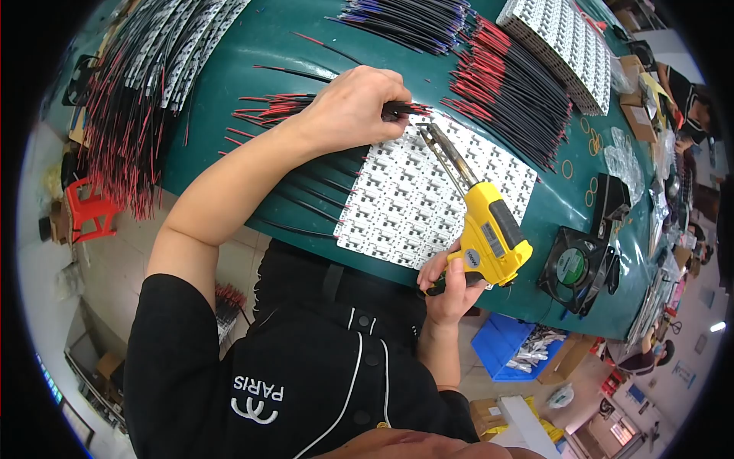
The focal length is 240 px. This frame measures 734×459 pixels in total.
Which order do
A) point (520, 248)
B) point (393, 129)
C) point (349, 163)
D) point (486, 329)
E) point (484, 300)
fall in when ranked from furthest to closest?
point (486, 329)
point (484, 300)
point (349, 163)
point (393, 129)
point (520, 248)

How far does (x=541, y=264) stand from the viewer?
0.34 m

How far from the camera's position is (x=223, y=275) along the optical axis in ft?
3.80

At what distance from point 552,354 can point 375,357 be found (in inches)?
69.13

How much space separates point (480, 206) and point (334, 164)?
0.558 ft

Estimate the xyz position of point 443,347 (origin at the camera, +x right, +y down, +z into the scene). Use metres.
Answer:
(0.092, 0.154, 0.287)

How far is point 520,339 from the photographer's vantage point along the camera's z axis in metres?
1.04

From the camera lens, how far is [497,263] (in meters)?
0.18

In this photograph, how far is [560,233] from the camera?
32.2cm

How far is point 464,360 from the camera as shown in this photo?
1446mm

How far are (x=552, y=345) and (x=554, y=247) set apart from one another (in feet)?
4.93

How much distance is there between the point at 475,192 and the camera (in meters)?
0.19

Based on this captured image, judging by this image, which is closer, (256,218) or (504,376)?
(256,218)

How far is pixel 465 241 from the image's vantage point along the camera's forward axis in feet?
0.70

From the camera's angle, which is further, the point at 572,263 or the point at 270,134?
the point at 572,263

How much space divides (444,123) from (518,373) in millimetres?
1761

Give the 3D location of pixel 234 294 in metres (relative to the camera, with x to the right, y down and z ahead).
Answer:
(-0.809, 0.339, 1.137)

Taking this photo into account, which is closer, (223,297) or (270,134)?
(270,134)

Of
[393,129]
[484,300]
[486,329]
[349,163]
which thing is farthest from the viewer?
[486,329]

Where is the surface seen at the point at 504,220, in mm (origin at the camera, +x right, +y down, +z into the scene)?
(106, -12, 175)

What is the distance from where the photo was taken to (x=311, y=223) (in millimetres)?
281

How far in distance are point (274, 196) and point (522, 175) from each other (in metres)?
0.34

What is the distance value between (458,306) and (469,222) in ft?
0.29
